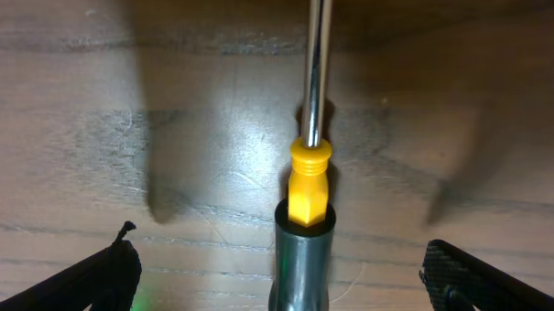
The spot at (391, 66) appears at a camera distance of 71mm.
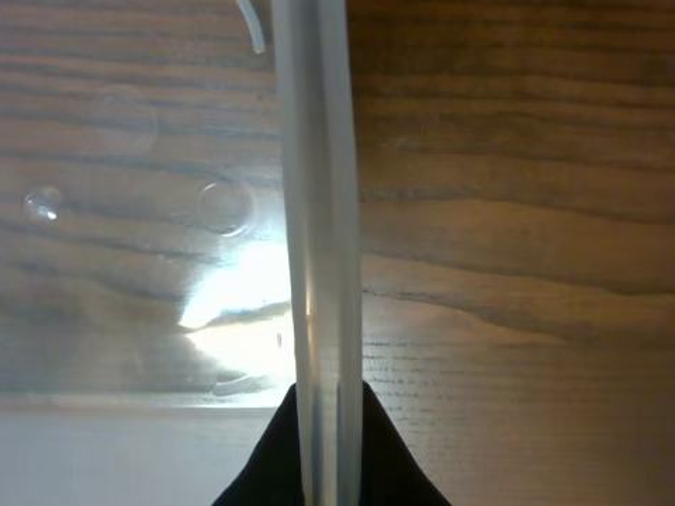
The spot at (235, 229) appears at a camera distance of 151mm.
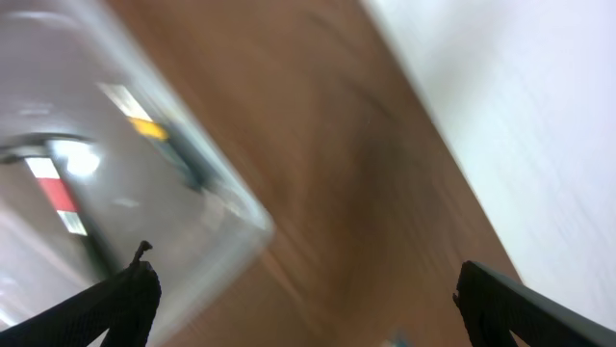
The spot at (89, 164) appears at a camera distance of 315mm.
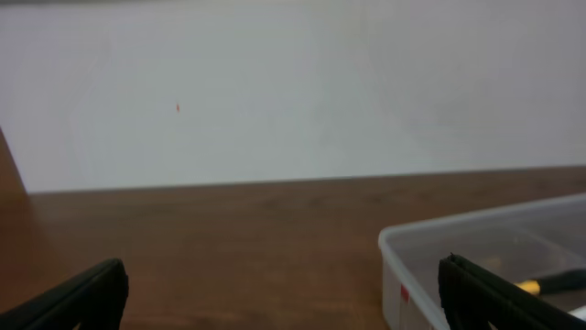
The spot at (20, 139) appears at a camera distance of 591mm.
